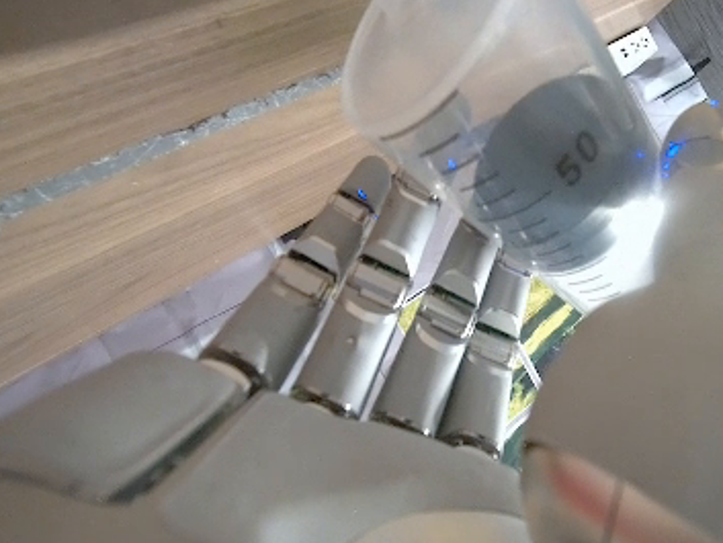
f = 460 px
<question>Is the point at (201, 308) set back farther from the camera than the point at (19, 179)? Write 1 for yes and 0 for no.</question>
<answer>1</answer>
<question>Which sits in front relative to the camera, the point at (72, 251) or the point at (341, 3)? Reply in plain English.</question>
<answer>The point at (72, 251) and the point at (341, 3) differ in depth, and the closer of them is the point at (341, 3).</answer>
<question>Checking: how far is the point at (52, 101) from the point at (144, 191)? Reply in plain English.</question>
<answer>A straight line from the point at (52, 101) to the point at (144, 191) would be 3.8 inches long.</answer>
<question>Between the point at (52, 101) and the point at (285, 25), which is at greater depth? Reply in plain English.</question>
<answer>Checking the point at (52, 101) against the point at (285, 25), the farther from the camera turns out to be the point at (285, 25).</answer>
<question>I want to know how far the point at (144, 191) is from the camera. Reply in plain English.</question>
<answer>The camera depth at the point at (144, 191) is 12.0 inches.</answer>
<question>What is the direct line distance between the point at (72, 251) and the point at (19, 179)? Reply in plain English.</question>
<answer>The distance from the point at (72, 251) to the point at (19, 179) is 3.4 inches.</answer>
<question>Measure the point at (201, 308) to the point at (285, 25), straight line. Reply in plain English.</question>
<answer>A string stretched from the point at (201, 308) to the point at (285, 25) would measure 12.8 inches.</answer>
